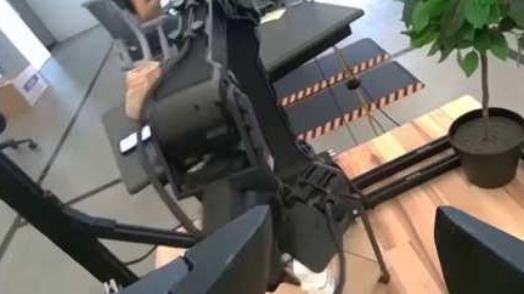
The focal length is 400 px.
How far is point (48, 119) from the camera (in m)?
4.29
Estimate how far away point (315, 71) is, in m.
2.95
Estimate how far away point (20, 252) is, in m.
2.53
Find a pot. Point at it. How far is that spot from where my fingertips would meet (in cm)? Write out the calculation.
Where the fingertips would meet: at (359, 220), depth ≈ 10.9 cm
Pot: at (489, 154), depth ≈ 61.4 cm
Forward = object depth − fingertip depth = 61.4 − 10.9 = 50.5 cm
Right of the fingertips ≈ 25.2 cm
Down from the fingertips ≈ -1.6 cm
Straight-line distance = √(forward² + right² + down²) = √(50.5² + 25.2² + (-1.6)²) = 56.5 cm
